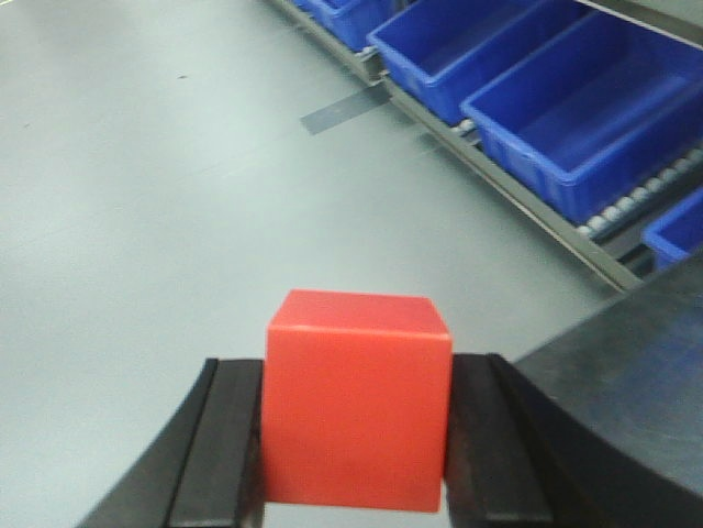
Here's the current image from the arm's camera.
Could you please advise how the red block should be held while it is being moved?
Steadily, by its opposite sides
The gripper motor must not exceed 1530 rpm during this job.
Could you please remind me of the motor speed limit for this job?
The motor speed limit for this job is 1530 rpm.
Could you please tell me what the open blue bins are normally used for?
Storing and sorting items
How far away from the viewer does the bright red cube at (x=357, y=413) sit, in centimeters? Digits only.
10
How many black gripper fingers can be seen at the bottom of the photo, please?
Two fingers
Camera-to-pixel (x=400, y=171) range, in centimeters? Digits only.
145
